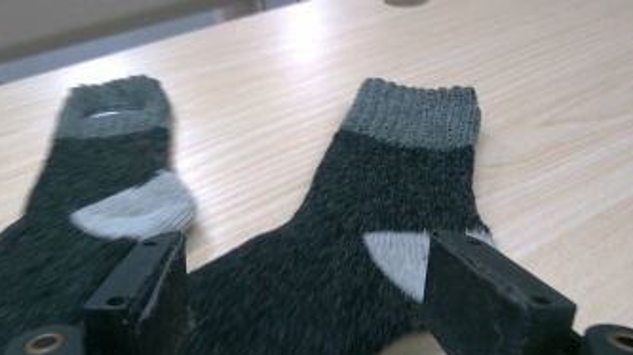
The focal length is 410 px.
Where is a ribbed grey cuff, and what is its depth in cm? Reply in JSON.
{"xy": [411, 118], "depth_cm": 26.5}
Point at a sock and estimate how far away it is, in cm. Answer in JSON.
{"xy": [305, 300], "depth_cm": 17.7}
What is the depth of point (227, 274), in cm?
19.0
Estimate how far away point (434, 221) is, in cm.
20.2
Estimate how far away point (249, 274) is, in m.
0.189
